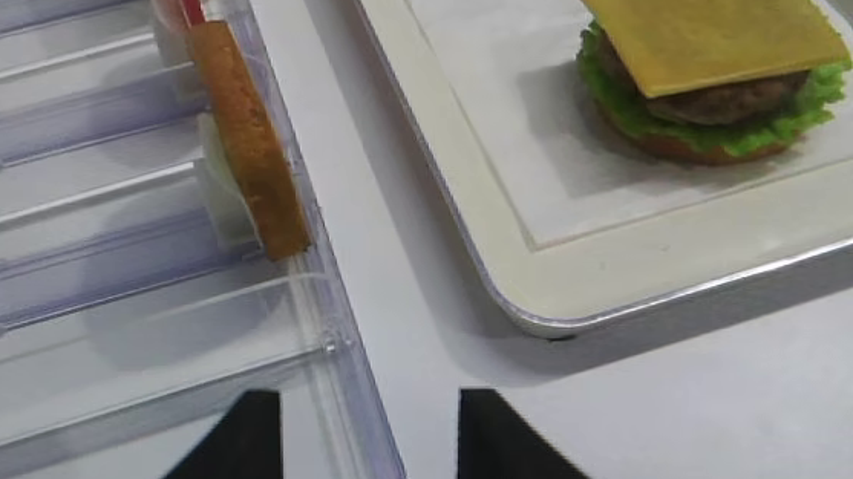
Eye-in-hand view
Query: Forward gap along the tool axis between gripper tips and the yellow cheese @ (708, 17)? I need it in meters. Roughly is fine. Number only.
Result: 0.25
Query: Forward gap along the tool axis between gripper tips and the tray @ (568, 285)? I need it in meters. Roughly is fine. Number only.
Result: 0.19
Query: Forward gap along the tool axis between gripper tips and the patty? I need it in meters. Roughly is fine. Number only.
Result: 0.22
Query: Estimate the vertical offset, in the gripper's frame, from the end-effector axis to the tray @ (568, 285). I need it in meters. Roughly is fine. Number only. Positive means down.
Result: 0.05
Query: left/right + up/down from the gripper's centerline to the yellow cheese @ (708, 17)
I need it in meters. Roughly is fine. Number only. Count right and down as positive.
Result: 0.15, -0.05
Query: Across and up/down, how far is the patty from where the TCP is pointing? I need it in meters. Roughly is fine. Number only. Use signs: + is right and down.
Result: 0.15, -0.02
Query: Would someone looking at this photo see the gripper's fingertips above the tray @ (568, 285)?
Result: no
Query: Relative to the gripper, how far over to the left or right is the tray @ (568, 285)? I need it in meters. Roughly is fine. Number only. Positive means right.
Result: 0.09
